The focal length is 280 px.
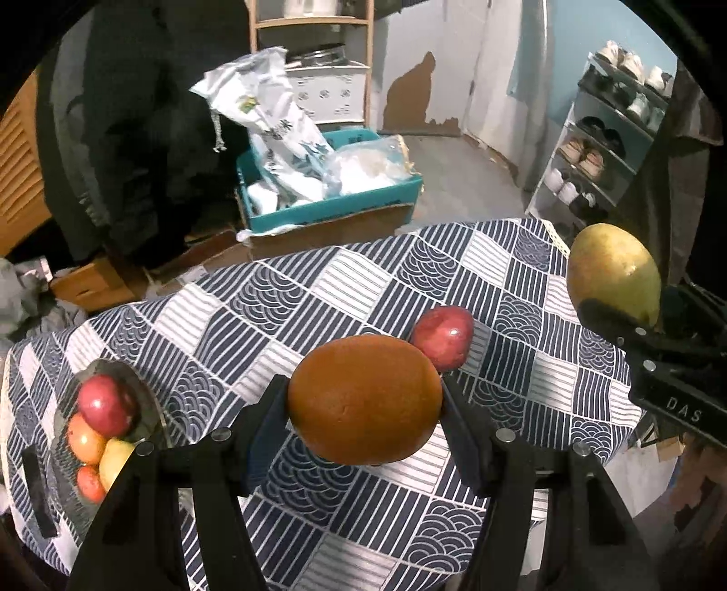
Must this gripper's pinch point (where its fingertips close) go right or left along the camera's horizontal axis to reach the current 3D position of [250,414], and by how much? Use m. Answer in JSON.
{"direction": "left", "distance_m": 0.036}

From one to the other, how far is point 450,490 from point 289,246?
1.533 ft

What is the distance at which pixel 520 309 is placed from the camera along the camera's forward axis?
352 mm

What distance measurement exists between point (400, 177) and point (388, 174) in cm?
2.8

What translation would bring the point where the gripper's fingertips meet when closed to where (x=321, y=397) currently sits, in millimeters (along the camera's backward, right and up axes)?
(40, -13, 4)

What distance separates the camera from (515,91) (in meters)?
1.07

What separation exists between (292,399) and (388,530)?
20.2cm

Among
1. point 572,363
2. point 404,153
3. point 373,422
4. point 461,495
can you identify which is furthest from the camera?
point 404,153

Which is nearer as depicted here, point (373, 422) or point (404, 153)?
point (373, 422)

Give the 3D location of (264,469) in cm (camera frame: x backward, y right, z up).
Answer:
(-7.2, -3.0, -5.0)

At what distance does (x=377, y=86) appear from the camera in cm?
82.8

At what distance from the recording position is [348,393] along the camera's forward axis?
8.9 cm

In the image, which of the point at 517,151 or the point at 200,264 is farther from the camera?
the point at 517,151

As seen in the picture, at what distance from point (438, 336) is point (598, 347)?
0.955ft

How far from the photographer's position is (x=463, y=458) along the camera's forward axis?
0.07m

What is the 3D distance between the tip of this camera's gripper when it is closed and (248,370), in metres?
0.18

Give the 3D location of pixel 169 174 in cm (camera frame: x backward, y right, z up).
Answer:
(-44.2, -41.1, 28.3)

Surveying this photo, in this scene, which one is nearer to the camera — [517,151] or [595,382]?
[595,382]

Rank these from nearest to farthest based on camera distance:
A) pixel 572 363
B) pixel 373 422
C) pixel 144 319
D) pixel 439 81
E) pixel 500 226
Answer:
pixel 373 422 → pixel 144 319 → pixel 572 363 → pixel 500 226 → pixel 439 81

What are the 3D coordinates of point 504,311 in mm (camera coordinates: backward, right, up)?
(-350, 197, -7)

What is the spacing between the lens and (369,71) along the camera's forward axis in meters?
0.51

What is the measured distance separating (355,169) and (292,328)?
36.7 centimetres

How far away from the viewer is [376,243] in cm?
35.9

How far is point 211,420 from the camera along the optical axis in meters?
0.23

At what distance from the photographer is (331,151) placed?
1.855 feet

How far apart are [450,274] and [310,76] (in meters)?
0.57

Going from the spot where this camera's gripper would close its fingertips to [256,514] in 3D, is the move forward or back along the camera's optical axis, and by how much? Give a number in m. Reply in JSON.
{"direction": "forward", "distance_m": 0.053}
